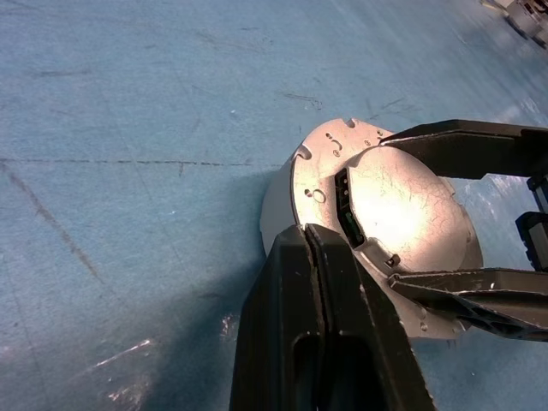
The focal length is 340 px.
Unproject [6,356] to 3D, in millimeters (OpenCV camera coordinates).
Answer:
(-69, 38, 85)

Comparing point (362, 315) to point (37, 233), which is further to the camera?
point (37, 233)

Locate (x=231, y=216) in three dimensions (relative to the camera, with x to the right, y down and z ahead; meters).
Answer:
(-0.018, 0.004, 0.141)

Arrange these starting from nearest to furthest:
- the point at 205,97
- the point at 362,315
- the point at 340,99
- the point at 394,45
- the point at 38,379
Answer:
the point at 362,315 < the point at 38,379 < the point at 205,97 < the point at 340,99 < the point at 394,45

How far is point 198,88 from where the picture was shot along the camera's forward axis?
17.1 centimetres

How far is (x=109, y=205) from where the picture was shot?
0.118 metres

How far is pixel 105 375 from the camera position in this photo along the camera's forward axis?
0.305 feet

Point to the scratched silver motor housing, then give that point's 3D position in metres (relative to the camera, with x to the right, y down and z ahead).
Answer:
(402, 201), at (0.047, -0.002, 0.124)

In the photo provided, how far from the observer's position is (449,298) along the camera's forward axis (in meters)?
0.103

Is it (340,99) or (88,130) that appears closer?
(88,130)

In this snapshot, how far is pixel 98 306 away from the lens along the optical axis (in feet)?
0.331

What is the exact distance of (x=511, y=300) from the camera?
100 mm

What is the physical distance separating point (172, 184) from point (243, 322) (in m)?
0.082

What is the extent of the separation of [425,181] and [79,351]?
0.436ft

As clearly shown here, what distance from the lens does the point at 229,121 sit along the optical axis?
16.9cm

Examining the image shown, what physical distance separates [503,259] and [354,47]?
20.2cm

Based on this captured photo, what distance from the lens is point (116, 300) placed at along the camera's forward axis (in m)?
0.104
